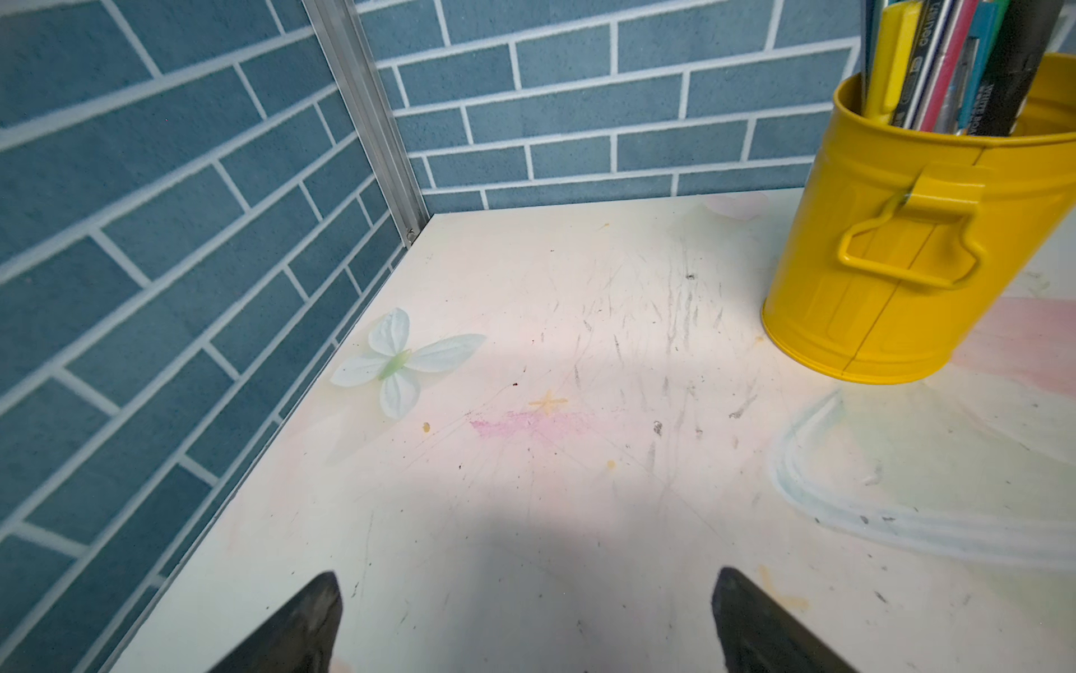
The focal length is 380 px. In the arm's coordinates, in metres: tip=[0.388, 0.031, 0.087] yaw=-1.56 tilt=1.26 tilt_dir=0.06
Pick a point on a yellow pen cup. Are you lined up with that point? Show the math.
Yellow pen cup: pixel (932, 234)
Where the gripper would land if it went straight down: (556, 646)
Gap right in the picture ≈ 0.159 m
Gap up in the picture ≈ 0.102 m
Picture right, in the arm's axes = (cos(yaw), sin(yaw)) = (cos(-1.56), sin(-1.56)) = (0.011, -1.000)
Picture up, in the arm's axes = (-sin(yaw), cos(yaw)) = (1.000, 0.011)
Move = gap right × picture right + gap up × picture up = 0.159 × (0.011, -1.000) + 0.102 × (1.000, 0.011) = (0.104, -0.158) m
Target = tip + move = (0.388, 0.031) + (0.104, -0.158) = (0.492, -0.127) m
Length of the move = √(0.104² + (-0.158)²) = 0.189 m
Lined up (within 0.02 m)? 0.189 ≥ 0.02, so no
